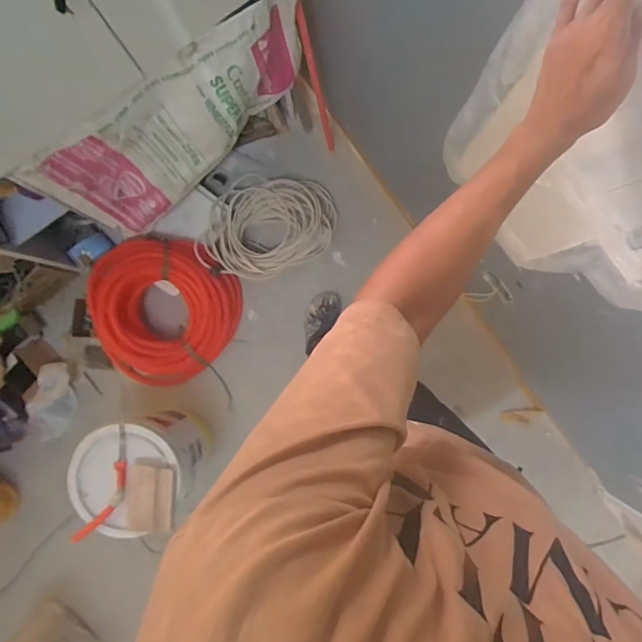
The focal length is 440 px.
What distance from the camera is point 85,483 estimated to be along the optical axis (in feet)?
3.654

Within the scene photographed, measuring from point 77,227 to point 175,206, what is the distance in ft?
1.015

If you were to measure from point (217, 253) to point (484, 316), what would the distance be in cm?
89.0

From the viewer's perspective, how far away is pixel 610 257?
692 mm

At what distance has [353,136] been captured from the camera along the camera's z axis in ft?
4.667

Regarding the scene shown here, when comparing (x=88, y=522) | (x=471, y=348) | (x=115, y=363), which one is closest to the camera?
(x=88, y=522)

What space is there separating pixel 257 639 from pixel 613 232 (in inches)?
27.61

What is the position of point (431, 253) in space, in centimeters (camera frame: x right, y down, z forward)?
(11.4, -6.9, 45.3)

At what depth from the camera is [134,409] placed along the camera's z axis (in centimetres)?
127.8

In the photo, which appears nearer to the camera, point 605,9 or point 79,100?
point 605,9

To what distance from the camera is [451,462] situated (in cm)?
49.6

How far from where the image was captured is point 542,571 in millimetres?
360

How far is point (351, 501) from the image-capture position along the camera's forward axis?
0.845ft

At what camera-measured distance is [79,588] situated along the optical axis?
1419 mm

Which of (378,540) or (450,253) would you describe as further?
(450,253)

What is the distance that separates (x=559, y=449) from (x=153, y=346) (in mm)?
1348

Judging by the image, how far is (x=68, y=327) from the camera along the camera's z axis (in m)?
1.467

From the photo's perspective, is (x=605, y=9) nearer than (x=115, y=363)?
Yes

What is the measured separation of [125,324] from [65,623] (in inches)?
36.86

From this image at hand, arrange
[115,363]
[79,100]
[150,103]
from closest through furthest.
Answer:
[79,100]
[150,103]
[115,363]

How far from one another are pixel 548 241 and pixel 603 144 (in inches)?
11.16

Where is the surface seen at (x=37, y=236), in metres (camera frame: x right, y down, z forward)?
(-0.779, -0.232, 1.215)

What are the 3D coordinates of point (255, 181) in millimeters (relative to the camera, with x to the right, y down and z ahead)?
(-220, -466, 1475)
